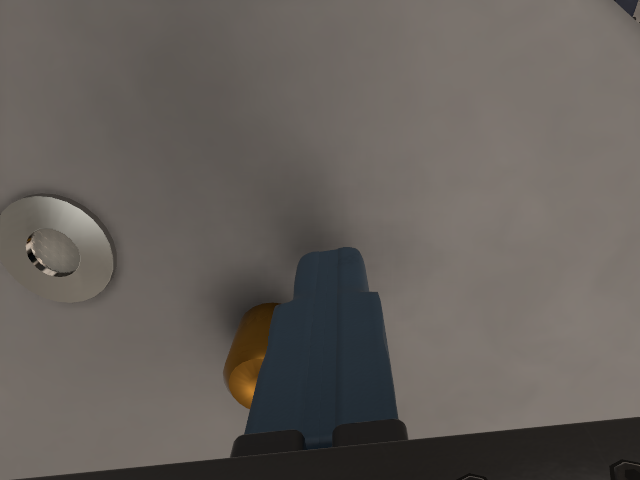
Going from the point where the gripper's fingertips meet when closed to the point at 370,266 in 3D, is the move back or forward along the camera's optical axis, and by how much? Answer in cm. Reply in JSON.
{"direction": "forward", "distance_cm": 1.9}

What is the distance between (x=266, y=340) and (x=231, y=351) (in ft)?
0.05

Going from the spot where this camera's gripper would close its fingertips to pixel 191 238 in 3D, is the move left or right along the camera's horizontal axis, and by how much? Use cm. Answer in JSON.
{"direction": "left", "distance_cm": 5.3}

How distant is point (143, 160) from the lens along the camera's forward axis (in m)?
0.16

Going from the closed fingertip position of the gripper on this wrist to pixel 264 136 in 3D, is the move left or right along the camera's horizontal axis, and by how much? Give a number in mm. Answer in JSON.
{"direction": "left", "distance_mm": 24}

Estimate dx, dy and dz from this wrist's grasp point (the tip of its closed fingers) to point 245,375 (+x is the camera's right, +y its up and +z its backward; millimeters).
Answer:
(-31, -31, -5)

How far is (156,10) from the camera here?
13.9cm

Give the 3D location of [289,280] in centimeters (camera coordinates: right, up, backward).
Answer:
(-1.2, -1.5, -17.6)

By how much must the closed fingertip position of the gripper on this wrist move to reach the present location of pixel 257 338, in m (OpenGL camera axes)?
(-0.027, -0.019, -0.007)

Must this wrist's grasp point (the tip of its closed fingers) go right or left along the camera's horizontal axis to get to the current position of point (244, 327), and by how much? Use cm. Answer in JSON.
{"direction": "left", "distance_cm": 3.3}

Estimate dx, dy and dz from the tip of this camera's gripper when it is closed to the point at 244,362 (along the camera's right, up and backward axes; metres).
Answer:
(-0.031, -0.026, -0.003)

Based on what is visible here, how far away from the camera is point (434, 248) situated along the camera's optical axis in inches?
6.61

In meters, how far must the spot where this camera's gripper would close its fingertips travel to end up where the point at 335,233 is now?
0.02

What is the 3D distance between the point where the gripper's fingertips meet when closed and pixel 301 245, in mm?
25

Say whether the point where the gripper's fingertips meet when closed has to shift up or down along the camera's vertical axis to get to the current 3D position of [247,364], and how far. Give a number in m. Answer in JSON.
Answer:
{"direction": "down", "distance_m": 0.026}

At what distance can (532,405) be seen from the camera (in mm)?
196

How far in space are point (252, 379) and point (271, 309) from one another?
28mm

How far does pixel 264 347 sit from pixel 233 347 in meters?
0.01

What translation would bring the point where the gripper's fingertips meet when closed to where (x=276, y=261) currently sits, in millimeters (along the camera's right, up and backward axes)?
(-22, 7, -20)

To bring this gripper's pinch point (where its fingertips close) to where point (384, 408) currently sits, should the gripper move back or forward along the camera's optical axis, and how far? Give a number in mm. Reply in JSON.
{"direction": "back", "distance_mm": 71}
